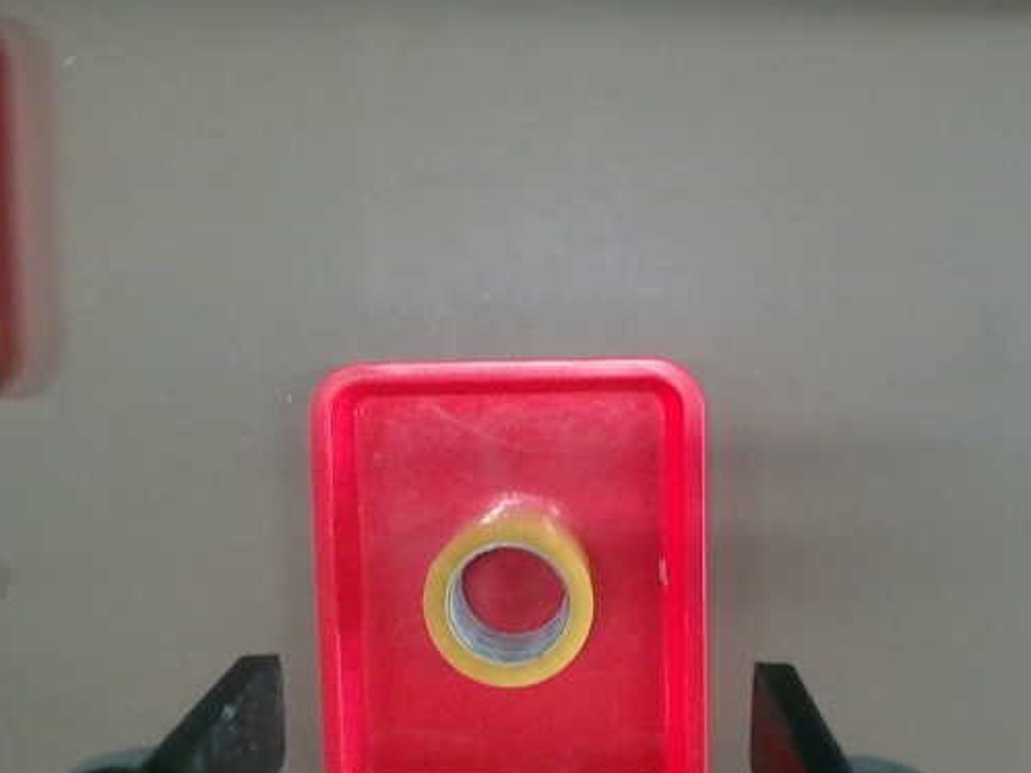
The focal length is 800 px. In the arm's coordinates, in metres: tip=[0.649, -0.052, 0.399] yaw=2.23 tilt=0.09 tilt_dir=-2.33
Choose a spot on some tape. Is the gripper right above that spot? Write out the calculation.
Tape: pixel (492, 656)
Spot straight below the gripper: (565, 461)
Gap right in the image ≈ -0.050 m
Gap up in the image ≈ -0.126 m
Image right, in the arm's axes = (cos(yaw), sin(yaw)) = (cos(2.23), sin(2.23)) = (-0.612, 0.790)
Image up, in the arm's axes = (-sin(yaw), cos(yaw)) = (-0.790, -0.612)
Move = gap right × image right + gap up × image up = -0.050 × (-0.612, 0.790) + (-0.126) × (-0.790, -0.612) = (0.130, 0.038) m
New position = tip + move = (0.649, -0.052) + (0.130, 0.038) = (0.779, -0.014) m
Distance to move = √(0.130² + 0.038²) = 0.135 m
Lined up (within 0.02 m)? 0.135 ≥ 0.02, so no
